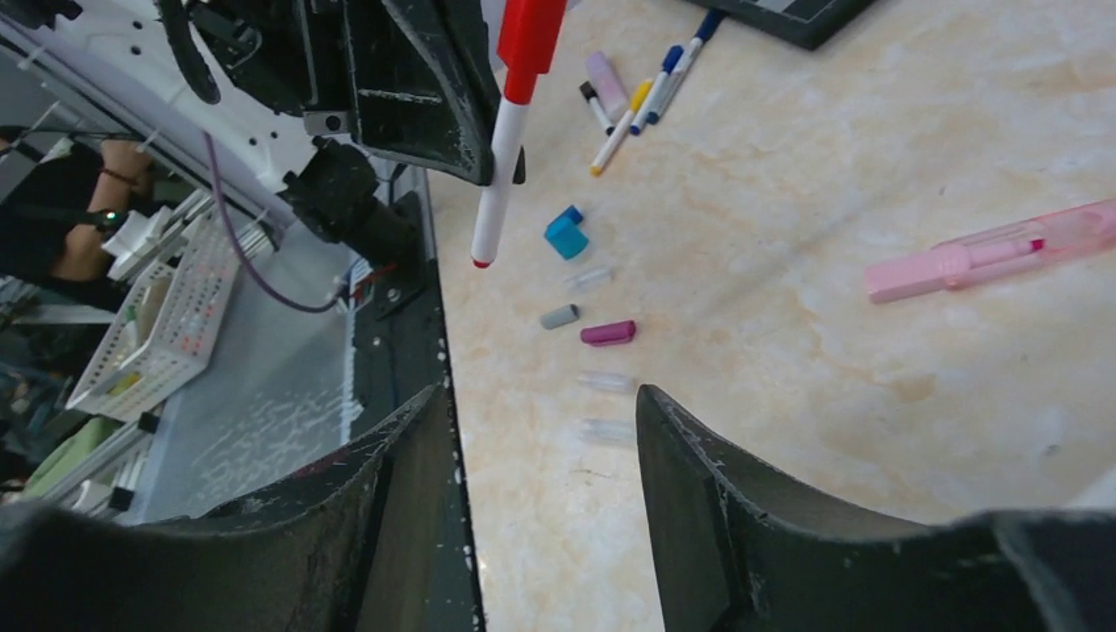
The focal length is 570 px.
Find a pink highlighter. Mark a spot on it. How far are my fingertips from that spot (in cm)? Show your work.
Where the fingertips would meet: pixel (543, 398), depth: about 14.9 cm
Pink highlighter: pixel (1020, 246), depth: about 27.8 cm
Ahead = object depth - fingertip depth = 27.8 - 14.9 = 12.9 cm
Right of the fingertips: about 23.3 cm
Down from the fingertips: about -5.7 cm
Straight-line distance = sqrt(ahead^2 + right^2 + down^2) = sqrt(12.9^2 + 23.3^2 + (-5.7)^2) = 27.2 cm
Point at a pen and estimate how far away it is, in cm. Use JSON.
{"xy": [521, 40], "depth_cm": 15.2}
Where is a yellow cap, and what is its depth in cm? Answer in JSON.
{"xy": [645, 86], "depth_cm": 53.8}
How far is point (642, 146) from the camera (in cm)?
50.9
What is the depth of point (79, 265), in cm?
135.3
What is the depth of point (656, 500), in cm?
12.3
